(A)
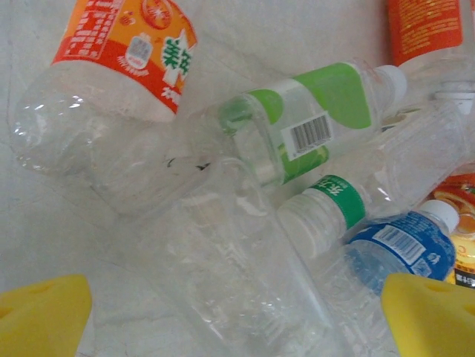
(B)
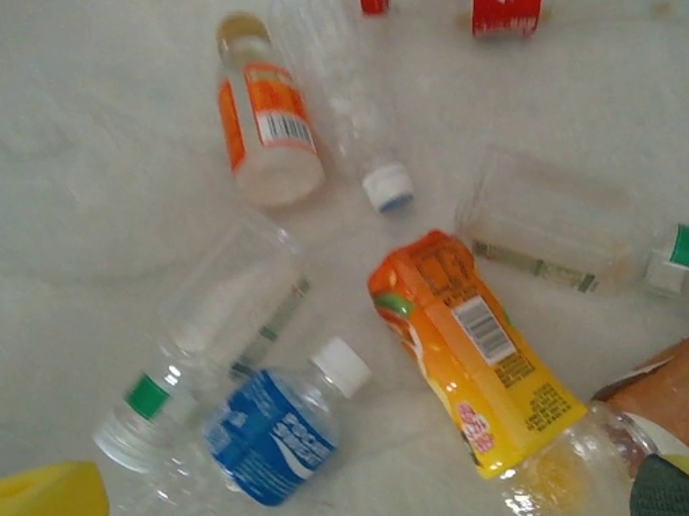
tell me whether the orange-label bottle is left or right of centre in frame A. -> left
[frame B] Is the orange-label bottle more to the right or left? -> right
